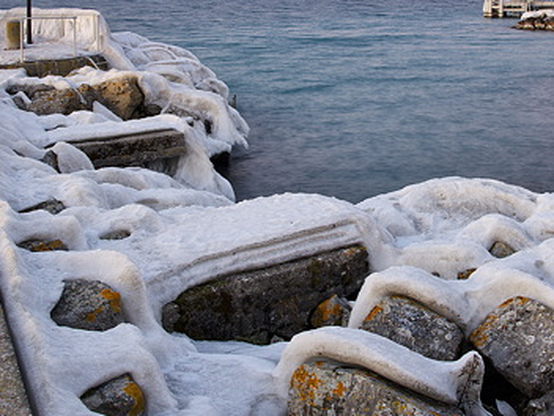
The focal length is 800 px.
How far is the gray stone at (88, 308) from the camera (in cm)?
419.1
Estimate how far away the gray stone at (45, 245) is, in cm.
491.0
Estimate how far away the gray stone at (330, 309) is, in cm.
510.4
